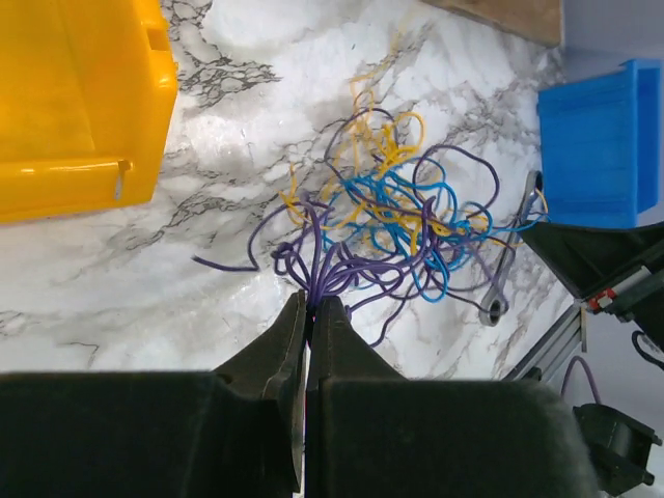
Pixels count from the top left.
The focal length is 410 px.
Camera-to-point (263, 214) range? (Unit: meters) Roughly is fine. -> 0.26 m
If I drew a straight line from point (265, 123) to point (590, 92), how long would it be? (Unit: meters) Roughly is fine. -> 0.46 m
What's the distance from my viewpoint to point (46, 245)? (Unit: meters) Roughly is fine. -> 0.19 m
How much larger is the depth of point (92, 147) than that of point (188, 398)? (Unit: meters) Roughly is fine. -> 0.16 m
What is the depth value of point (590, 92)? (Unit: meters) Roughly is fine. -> 0.51 m
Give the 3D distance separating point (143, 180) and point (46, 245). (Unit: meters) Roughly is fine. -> 0.06 m
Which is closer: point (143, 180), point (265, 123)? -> Point (143, 180)
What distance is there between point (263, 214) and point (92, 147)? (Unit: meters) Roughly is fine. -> 0.10 m
